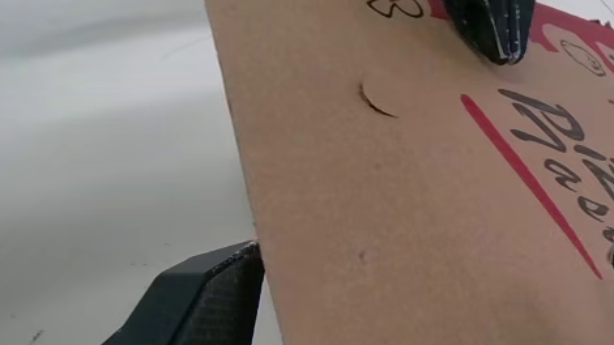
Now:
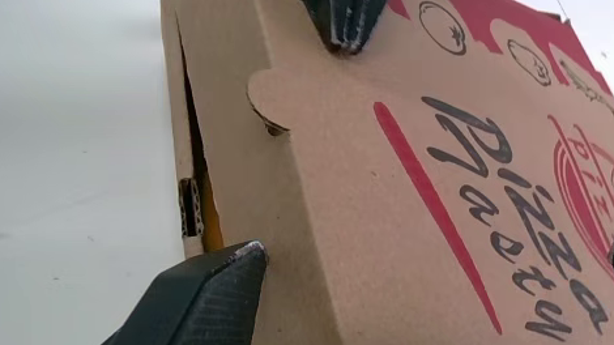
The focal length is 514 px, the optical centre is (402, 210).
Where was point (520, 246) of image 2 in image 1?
[605, 208]
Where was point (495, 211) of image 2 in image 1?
[578, 179]
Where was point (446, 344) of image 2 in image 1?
[556, 284]
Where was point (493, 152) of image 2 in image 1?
[567, 131]
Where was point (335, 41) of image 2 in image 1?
moved
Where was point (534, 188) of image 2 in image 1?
[609, 161]
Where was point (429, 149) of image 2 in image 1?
[512, 131]
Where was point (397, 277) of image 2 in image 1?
[506, 231]
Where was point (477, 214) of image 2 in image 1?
[563, 183]
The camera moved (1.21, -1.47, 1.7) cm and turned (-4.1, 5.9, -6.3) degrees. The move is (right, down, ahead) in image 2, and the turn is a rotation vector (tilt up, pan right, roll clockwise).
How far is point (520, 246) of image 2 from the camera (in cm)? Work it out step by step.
Match in image 1: (605, 208)
Lens distortion: small
Corrected for the turn = (605, 208) rotated by (4.1, -5.9, 6.3) degrees = (547, 191)
Parallax in y = 191 - 246 = -55 px
Pixels from centre = 191 - 210 = -19 px
Depth = (focal length × move down - pixels from centre × move ahead) / parallax = (514 × (-1.47) - (-19) × 1.7) / (-55) = (-755.58 - (-32.3)) / (-55) = -723.28 / (-55) = 13.2 cm
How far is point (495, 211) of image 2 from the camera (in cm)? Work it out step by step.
Match in image 1: (578, 179)
Lens distortion: small
Corrected for the turn = (578, 179) rotated by (4.1, -5.9, 6.3) degrees = (526, 160)
Parallax in y = 160 - 211 = -51 px
Pixels from centre = 160 - 210 = -50 px
Depth = (focal length × move down - pixels from centre × move ahead) / parallax = (514 × (-1.47) - (-50) × 1.7) / (-51) = (-755.58 - (-85)) / (-51) = -670.58 / (-51) = 13.1 cm
